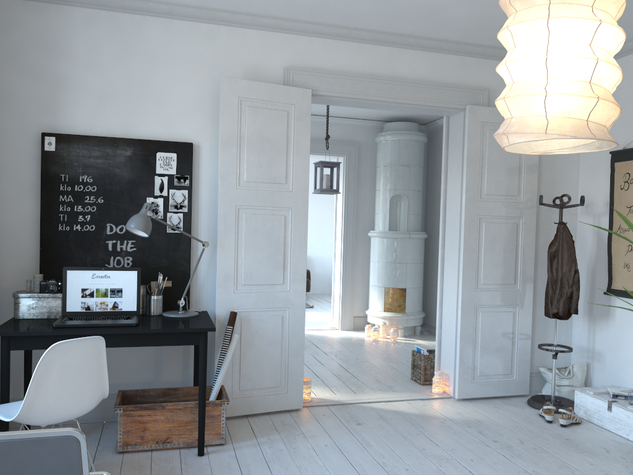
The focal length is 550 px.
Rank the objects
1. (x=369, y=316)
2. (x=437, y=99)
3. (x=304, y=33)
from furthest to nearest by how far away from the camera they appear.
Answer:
(x=369, y=316) > (x=437, y=99) > (x=304, y=33)

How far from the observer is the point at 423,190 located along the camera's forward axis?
7.64 meters

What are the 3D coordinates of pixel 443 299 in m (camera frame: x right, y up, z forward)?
(1.08, -0.44, 4.67)

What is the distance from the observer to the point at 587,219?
15.1ft

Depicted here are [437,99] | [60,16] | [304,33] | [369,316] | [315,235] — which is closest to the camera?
[60,16]

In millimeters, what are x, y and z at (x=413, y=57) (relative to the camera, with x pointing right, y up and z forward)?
(749, 1473, 4245)

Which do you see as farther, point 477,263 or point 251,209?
point 477,263

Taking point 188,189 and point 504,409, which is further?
point 504,409

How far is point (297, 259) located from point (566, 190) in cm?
244

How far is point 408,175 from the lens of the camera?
22.8 ft

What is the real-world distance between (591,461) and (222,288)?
8.33ft

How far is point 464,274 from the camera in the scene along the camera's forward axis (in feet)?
14.2

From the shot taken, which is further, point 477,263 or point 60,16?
point 477,263

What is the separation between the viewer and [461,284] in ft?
14.3

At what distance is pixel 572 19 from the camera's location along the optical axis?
1.41m

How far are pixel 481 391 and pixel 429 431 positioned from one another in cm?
93

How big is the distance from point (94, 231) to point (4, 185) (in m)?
0.61

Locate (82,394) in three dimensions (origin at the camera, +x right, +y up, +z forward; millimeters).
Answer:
(-1085, -683, 2541)

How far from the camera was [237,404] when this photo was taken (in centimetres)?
382

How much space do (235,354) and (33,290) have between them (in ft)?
4.41

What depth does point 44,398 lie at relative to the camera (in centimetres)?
242

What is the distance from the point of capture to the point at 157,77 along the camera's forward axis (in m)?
3.74

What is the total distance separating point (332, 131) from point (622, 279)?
4.11 meters
